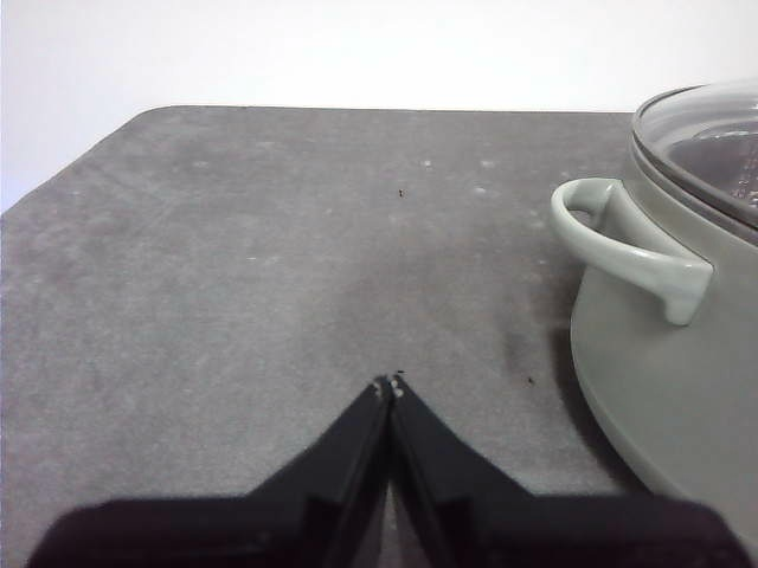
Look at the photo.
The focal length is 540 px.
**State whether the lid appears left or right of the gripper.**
right

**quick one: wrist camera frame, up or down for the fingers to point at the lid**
up

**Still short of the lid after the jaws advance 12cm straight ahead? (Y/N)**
Y

